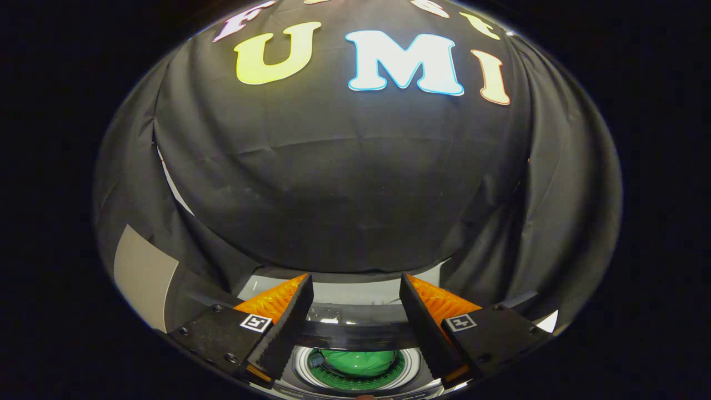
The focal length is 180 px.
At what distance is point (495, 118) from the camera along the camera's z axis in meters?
0.466

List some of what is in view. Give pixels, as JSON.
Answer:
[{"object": "washing machine", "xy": [355, 334]}, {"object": "green clothes", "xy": [355, 362]}]

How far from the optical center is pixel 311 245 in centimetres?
87.2

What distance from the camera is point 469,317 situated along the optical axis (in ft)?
0.214

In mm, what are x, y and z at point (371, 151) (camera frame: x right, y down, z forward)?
(33, -215, 576)

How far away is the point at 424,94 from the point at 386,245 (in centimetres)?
76.8

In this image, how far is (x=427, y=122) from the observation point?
503 millimetres

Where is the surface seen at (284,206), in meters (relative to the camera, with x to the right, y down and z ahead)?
(-0.326, -0.008, 0.721)

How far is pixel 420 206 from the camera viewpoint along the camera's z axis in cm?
73.3

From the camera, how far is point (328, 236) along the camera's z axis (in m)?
0.827

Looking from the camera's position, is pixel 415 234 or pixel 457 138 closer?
pixel 457 138

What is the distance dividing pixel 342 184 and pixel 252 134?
0.404 meters

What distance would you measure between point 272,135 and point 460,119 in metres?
0.651

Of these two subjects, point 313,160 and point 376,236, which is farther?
point 376,236

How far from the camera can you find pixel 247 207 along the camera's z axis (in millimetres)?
716

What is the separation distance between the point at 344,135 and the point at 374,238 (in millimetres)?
538

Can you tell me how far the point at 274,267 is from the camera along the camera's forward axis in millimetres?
995

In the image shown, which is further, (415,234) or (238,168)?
(415,234)
